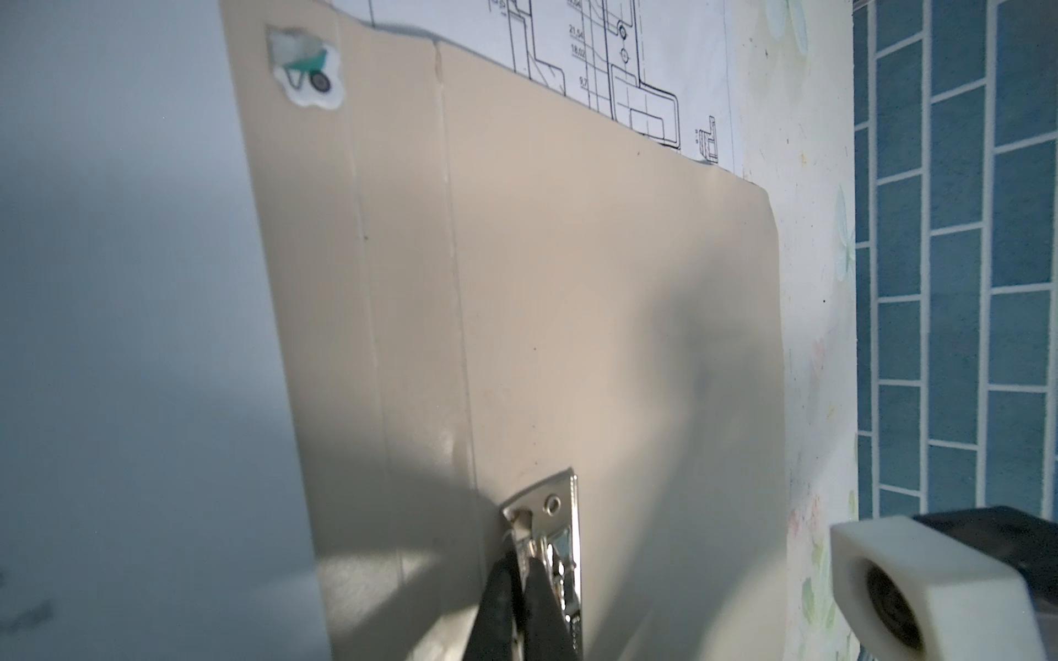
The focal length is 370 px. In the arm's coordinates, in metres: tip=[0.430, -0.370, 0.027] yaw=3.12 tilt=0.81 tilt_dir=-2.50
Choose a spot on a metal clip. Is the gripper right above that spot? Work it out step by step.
Metal clip: at (558, 515)
Where the gripper would land: (485, 555)
Offset right in the image ~ 0.025 m
Offset up in the image ~ 0.006 m
Image right, in the arm's axes = (cos(yaw), sin(yaw)) = (cos(3.12), sin(3.12)) = (-1.000, 0.022)
Image up, in the arm's axes = (-sin(yaw), cos(yaw)) = (-0.022, -1.000)
Move = offset right * image right + offset up * image up = 0.025 * (-1.000, 0.022) + 0.006 * (-0.022, -1.000) = (-0.025, -0.005) m
Goal = tip + move = (0.430, -0.370) + (-0.025, -0.005) = (0.405, -0.375) m
Length of the move = sqrt((-0.025)**2 + (-0.005)**2) = 0.025 m
Lined up (within 0.02 m)? 0.025 >= 0.02, so no
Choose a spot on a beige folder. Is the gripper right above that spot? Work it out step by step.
Beige folder: at (572, 287)
Where the gripper would land: (485, 555)
Offset right in the image ~ 0.027 m
Offset up in the image ~ 0.071 m
Image right, in the arm's axes = (cos(yaw), sin(yaw)) = (cos(3.12), sin(3.12)) = (-1.000, 0.022)
Image up, in the arm's axes = (-sin(yaw), cos(yaw)) = (-0.022, -1.000)
Move = offset right * image right + offset up * image up = 0.027 * (-1.000, 0.022) + 0.071 * (-0.022, -1.000) = (-0.029, -0.070) m
Goal = tip + move = (0.430, -0.370) + (-0.029, -0.070) = (0.401, -0.440) m
Length of the move = sqrt((-0.029)**2 + (-0.070)**2) = 0.076 m
Lined up (within 0.02 m)? 0.076 >= 0.02, so no
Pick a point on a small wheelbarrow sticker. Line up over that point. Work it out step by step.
Small wheelbarrow sticker: at (306, 69)
Where the gripper would land: (485, 555)
Offset right in the image ~ -0.044 m
Offset up in the image ~ 0.102 m
Image right, in the arm's axes = (cos(yaw), sin(yaw)) = (cos(3.12), sin(3.12)) = (-1.000, 0.022)
Image up, in the arm's axes = (-sin(yaw), cos(yaw)) = (-0.022, -1.000)
Move = offset right * image right + offset up * image up = -0.044 * (-1.000, 0.022) + 0.102 * (-0.022, -1.000) = (0.042, -0.103) m
Goal = tip + move = (0.430, -0.370) + (0.042, -0.103) = (0.472, -0.473) m
Length of the move = sqrt(0.042**2 + (-0.103)**2) = 0.111 m
Lined up to begin with (within 0.02 m)? 0.111 >= 0.02, so no
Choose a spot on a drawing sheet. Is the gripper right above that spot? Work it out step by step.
Drawing sheet: at (630, 57)
Where the gripper would land: (485, 555)
Offset right in the image ~ 0.057 m
Offset up in the image ~ 0.150 m
Image right, in the arm's axes = (cos(yaw), sin(yaw)) = (cos(3.12), sin(3.12)) = (-1.000, 0.022)
Image up, in the arm's axes = (-sin(yaw), cos(yaw)) = (-0.022, -1.000)
Move = offset right * image right + offset up * image up = 0.057 * (-1.000, 0.022) + 0.150 * (-0.022, -1.000) = (-0.060, -0.149) m
Goal = tip + move = (0.430, -0.370) + (-0.060, -0.149) = (0.370, -0.519) m
Length of the move = sqrt((-0.060)**2 + (-0.149)**2) = 0.161 m
Lined up (within 0.02 m)? 0.161 >= 0.02, so no
